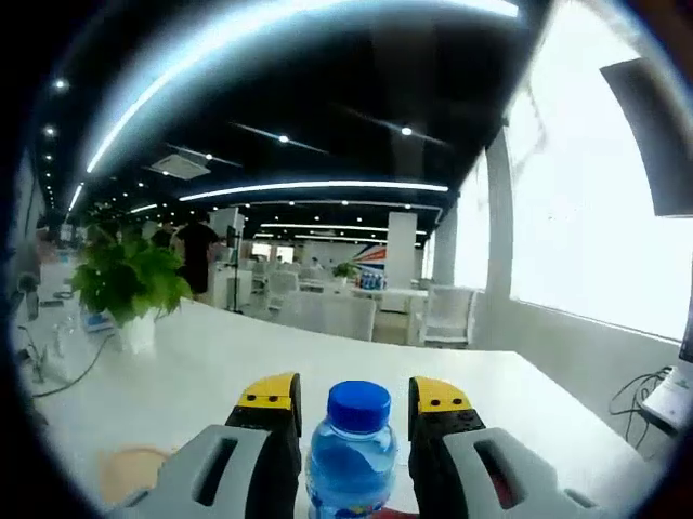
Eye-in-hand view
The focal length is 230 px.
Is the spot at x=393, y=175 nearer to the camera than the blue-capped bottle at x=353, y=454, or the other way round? blue-capped bottle at x=353, y=454
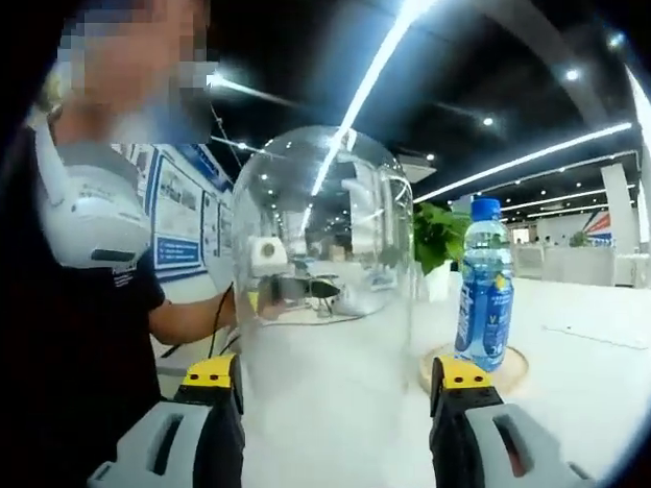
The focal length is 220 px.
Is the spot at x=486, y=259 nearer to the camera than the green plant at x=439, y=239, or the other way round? spot at x=486, y=259
